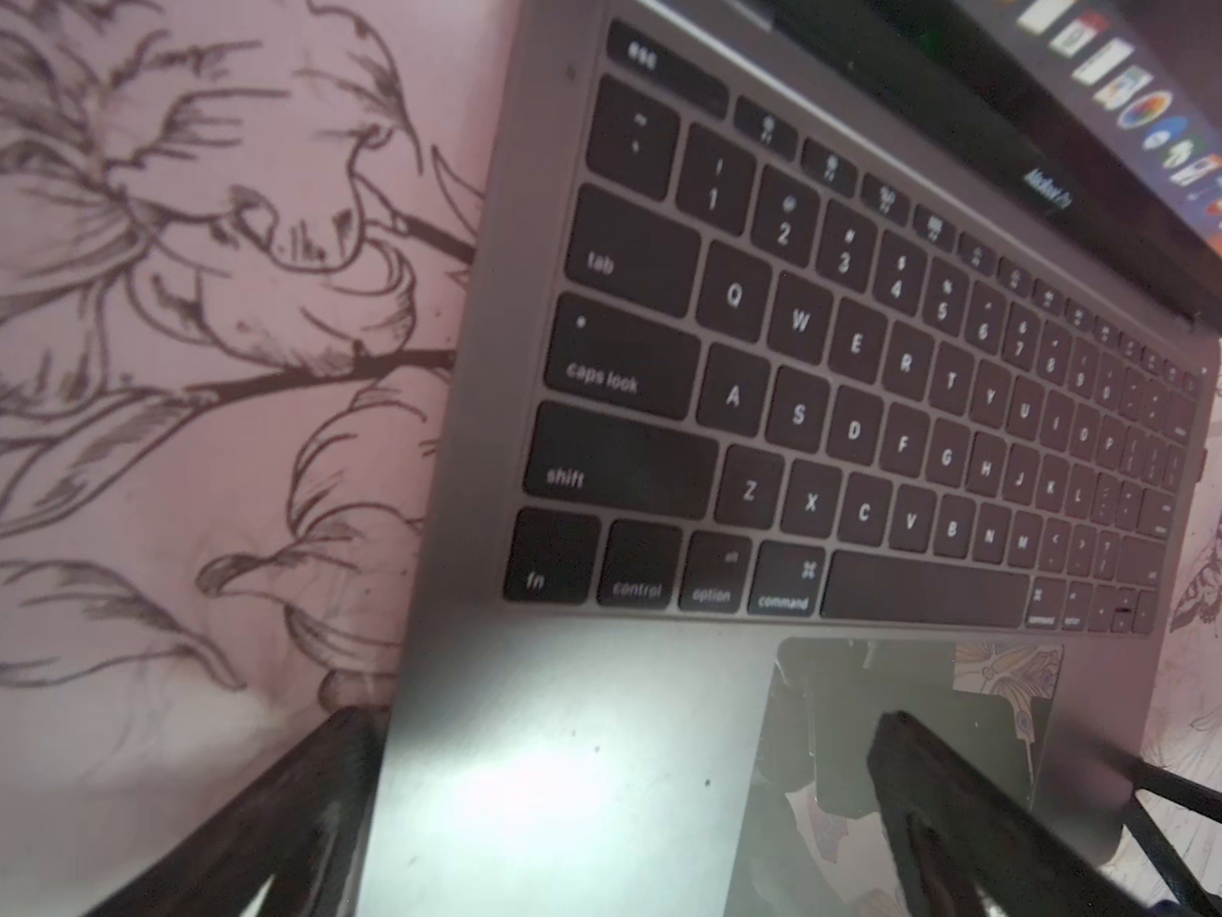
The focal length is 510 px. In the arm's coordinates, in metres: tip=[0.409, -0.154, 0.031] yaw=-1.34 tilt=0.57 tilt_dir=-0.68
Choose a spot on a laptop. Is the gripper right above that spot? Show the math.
Laptop: pixel (876, 253)
Spot straight below the gripper: (602, 705)
Error right in the picture ≈ 0.069 m
Error up in the picture ≈ 0.089 m
Picture right, in the arm's axes = (cos(yaw), sin(yaw)) = (cos(-1.34), sin(-1.34)) = (0.229, -0.973)
Picture up, in the arm's axes = (-sin(yaw), cos(yaw)) = (0.973, 0.229)
Move = error right × picture right + error up × picture up = 0.069 × (0.229, -0.973) + 0.089 × (0.973, 0.229) = (0.102, -0.047) m
Goal = tip + move = (0.409, -0.154) + (0.102, -0.047) = (0.511, -0.201) m
Distance to move = √(0.102² + (-0.047)²) = 0.112 m
Lined up (within 0.02 m)? 0.112 ≥ 0.02, so no
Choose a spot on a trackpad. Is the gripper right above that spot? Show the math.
Trackpad: pixel (815, 864)
Spot straight below the gripper: (602, 705)
Error right in the picture ≈ 0.064 m
Error up in the picture ≈ -0.064 m
Picture right, in the arm's axes = (cos(yaw), sin(yaw)) = (cos(-1.34), sin(-1.34)) = (0.229, -0.973)
Picture up, in the arm's axes = (-sin(yaw), cos(yaw)) = (0.973, 0.229)
Move = error right × picture right + error up × picture up = 0.064 × (0.229, -0.973) + (-0.064) × (0.973, 0.229) = (-0.048, -0.077) m
Goal = tip + move = (0.409, -0.154) + (-0.048, -0.077) = (0.361, -0.231) m
Distance to move = √((-0.048)² + (-0.077)²) = 0.091 m
Lined up (within 0.02 m)? 0.091 ≥ 0.02, so no
